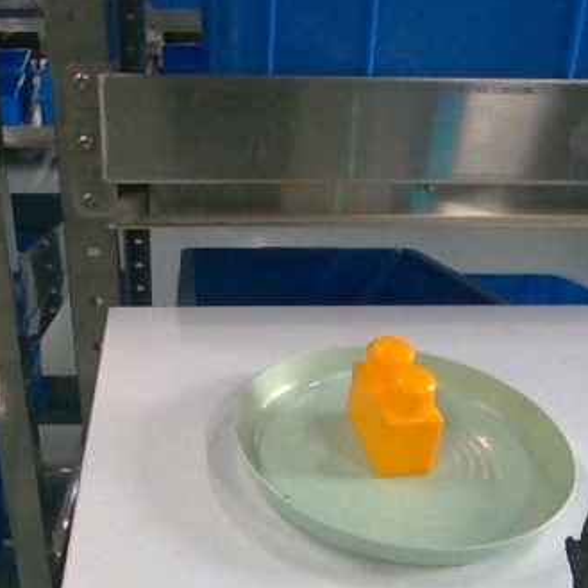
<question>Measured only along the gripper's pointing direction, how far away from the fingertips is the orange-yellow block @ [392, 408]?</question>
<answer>23.8 centimetres</answer>
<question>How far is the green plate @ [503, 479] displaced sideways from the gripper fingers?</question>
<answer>right: 14.7 centimetres</answer>
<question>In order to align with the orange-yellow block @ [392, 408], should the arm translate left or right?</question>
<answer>right</answer>
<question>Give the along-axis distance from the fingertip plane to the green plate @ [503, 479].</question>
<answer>22.9 centimetres</answer>
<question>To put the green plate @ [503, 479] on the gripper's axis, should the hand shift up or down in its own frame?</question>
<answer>down</answer>
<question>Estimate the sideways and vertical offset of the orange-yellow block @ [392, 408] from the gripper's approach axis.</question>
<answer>right: 8.4 centimetres and down: 13.1 centimetres</answer>
